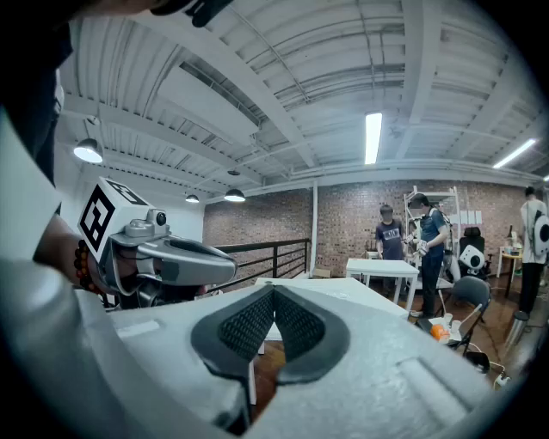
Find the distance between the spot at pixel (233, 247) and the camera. Roughly 50.9 inches from the viewpoint.
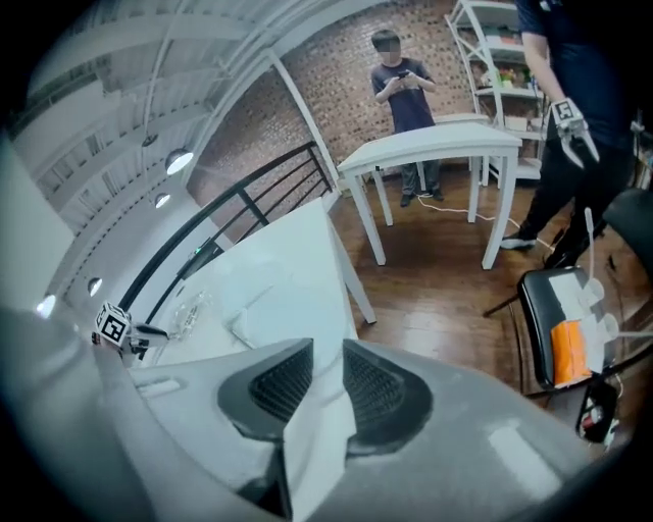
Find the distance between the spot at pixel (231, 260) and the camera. Roughly 17.0 inches from the viewpoint.
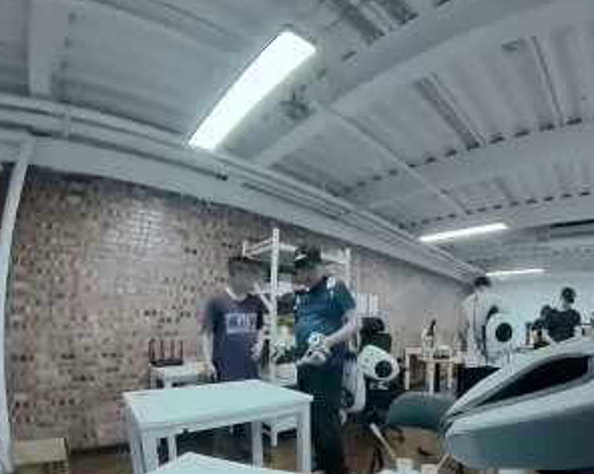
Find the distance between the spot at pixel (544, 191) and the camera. Roughly 126.0 inches from the viewpoint.
